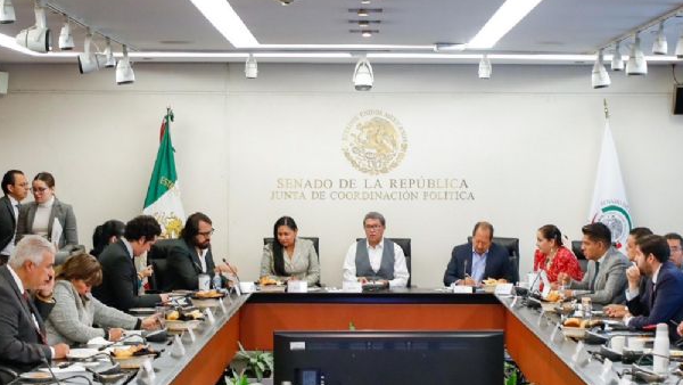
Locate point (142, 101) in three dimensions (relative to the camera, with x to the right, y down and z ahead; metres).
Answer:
(-1.94, -0.88, 11.29)

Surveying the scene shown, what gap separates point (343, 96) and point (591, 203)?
265 centimetres

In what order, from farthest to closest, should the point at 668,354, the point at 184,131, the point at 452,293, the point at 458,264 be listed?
1. the point at 184,131
2. the point at 458,264
3. the point at 452,293
4. the point at 668,354

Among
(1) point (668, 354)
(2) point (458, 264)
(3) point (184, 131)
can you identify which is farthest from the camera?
(3) point (184, 131)

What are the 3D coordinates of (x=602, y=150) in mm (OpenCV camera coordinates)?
(2552, -406, 11096)

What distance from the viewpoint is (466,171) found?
11.3 metres

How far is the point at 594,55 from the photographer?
33.9 ft

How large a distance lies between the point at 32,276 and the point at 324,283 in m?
6.35

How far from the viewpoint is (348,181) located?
36.9 ft

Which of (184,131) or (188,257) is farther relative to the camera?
(184,131)

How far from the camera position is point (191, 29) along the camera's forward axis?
8.68 m

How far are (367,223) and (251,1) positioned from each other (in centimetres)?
249

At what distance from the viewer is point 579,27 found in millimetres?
8383

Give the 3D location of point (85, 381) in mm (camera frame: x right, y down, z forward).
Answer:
(-1018, 752, 4629)

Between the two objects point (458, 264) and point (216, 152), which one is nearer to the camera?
point (458, 264)

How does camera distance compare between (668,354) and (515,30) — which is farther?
(515,30)

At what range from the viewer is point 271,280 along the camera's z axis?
863cm

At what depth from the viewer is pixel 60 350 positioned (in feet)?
16.9

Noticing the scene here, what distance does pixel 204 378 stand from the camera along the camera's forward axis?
230 inches

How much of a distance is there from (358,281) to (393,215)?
2.50m

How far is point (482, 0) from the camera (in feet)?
23.5

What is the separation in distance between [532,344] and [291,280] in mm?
2676

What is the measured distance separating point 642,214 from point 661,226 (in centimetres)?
23
